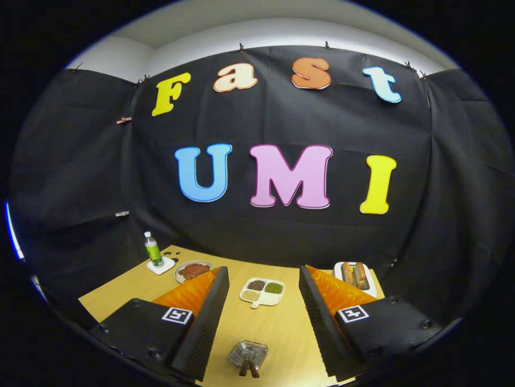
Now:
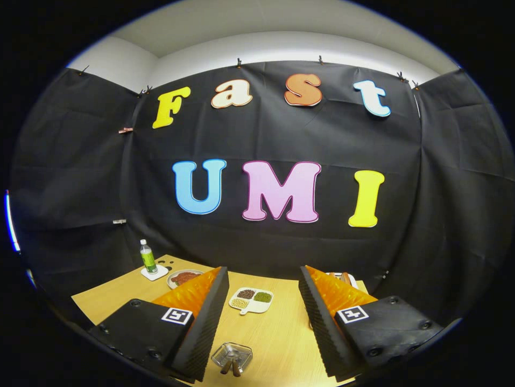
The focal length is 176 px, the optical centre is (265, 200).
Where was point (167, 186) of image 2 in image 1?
[169, 174]
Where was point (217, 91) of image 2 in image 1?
[219, 75]
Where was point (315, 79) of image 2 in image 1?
[323, 63]
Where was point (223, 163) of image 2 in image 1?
[228, 148]
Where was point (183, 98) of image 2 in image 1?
[183, 84]
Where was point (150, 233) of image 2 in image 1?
[155, 224]
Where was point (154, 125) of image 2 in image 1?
[153, 113]
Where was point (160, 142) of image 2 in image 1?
[160, 129]
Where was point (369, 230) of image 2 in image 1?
[380, 217]
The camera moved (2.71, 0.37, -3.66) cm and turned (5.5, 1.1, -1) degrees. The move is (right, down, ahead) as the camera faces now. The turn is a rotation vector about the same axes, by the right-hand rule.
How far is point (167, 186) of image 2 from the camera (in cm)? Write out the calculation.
Same point in image 1: (169, 174)
Lens distortion: too large to triangulate
Depth by eye ≈ 92.2 cm
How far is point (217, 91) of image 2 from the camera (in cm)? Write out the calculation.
Same point in image 1: (219, 75)
Lens distortion: too large to triangulate
Depth by eye ≈ 77.5 cm
